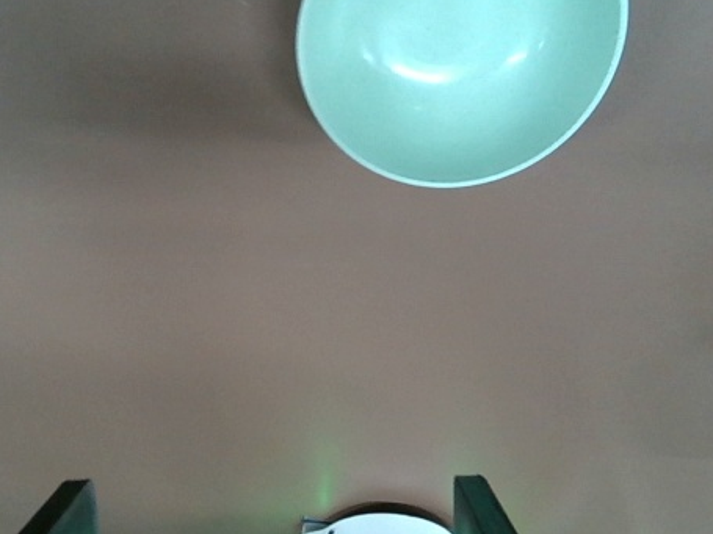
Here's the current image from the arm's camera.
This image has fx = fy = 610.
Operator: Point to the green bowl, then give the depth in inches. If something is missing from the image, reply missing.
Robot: (463, 35), 11.7 inches
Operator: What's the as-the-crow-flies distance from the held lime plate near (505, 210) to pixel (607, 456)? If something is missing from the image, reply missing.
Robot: missing
